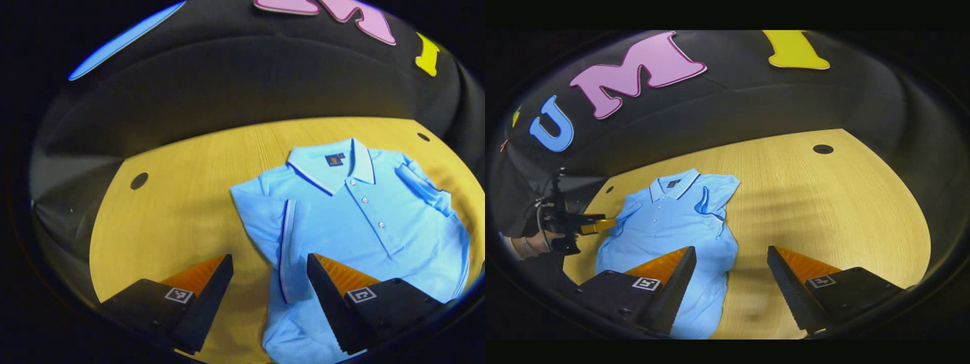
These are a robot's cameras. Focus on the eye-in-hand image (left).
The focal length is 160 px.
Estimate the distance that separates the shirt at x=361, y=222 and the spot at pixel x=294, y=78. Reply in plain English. A straight line from the shirt at x=361, y=222 to the spot at pixel x=294, y=78 would be 31 cm long.
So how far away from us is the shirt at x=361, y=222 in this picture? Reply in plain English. The distance from the camera to the shirt at x=361, y=222 is 17 cm.
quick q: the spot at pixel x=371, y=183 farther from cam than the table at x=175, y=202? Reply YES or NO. NO
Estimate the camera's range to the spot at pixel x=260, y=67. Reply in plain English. The spot at pixel x=260, y=67 appears at a camera distance of 22 cm.
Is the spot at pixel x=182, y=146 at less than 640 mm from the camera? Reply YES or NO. YES
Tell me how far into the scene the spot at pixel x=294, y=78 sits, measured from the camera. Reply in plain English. The range from the camera to the spot at pixel x=294, y=78 is 24 cm.
